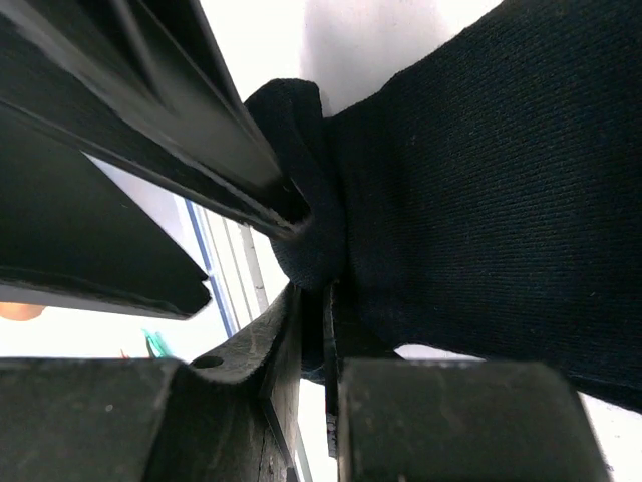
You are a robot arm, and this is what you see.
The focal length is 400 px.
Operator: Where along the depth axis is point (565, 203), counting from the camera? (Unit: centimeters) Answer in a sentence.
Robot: The z-distance from the camera to point (565, 203) is 8.3 cm.
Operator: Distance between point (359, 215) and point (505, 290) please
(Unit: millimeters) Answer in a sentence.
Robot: The real-world distance between point (359, 215) and point (505, 290) is approximately 51 mm.
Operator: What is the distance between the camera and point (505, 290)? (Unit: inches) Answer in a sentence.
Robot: Measured from the camera, point (505, 290) is 4.0 in away.
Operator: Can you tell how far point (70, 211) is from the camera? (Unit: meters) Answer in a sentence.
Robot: Point (70, 211) appears at a camera distance of 0.086 m.
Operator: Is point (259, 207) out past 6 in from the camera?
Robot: No
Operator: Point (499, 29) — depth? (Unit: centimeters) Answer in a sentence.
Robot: Point (499, 29) is at a depth of 8.1 cm.
